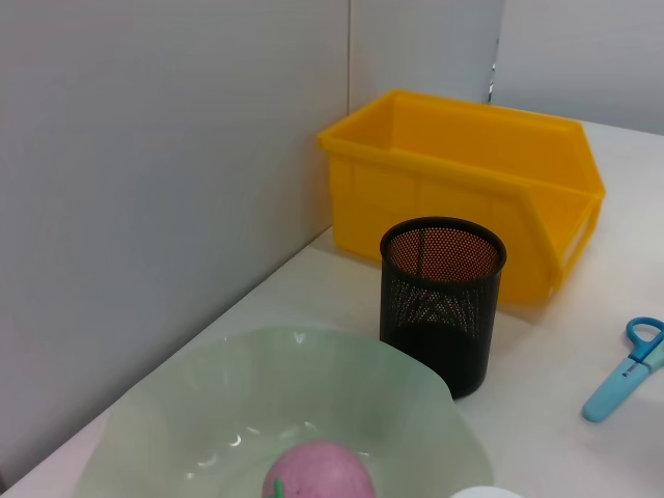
the bin at 467,176 behind the pen holder at 443,301 (depth) (mm) = 85
the scissors at 623,371 observed depth (mm) = 457
depth reading for the surface at 548,226 (mm) = 596
farther of the surface at 65,173 and the surface at 402,342 = surface at 402,342
lens-to-surface at 188,276 distance (mm) = 488
the surface at 391,51 camera distance (mm) = 649
